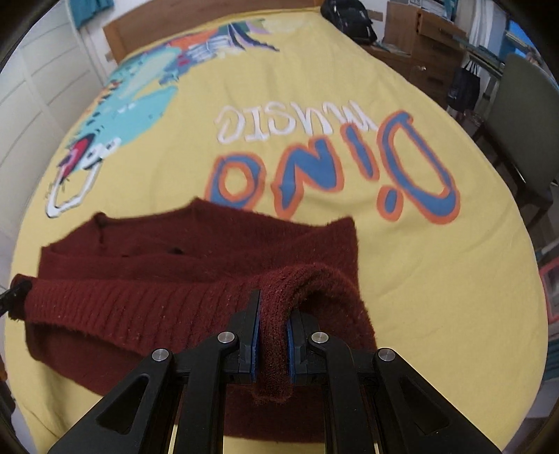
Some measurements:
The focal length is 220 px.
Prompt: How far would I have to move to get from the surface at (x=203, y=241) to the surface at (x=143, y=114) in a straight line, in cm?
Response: ~46 cm

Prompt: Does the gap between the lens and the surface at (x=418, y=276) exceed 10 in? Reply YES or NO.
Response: NO

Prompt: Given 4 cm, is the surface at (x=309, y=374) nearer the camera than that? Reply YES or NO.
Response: NO

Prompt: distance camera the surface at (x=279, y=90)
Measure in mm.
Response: ~379 mm

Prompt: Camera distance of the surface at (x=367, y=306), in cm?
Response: ~18 cm

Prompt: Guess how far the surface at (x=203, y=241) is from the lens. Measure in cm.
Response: ~21 cm

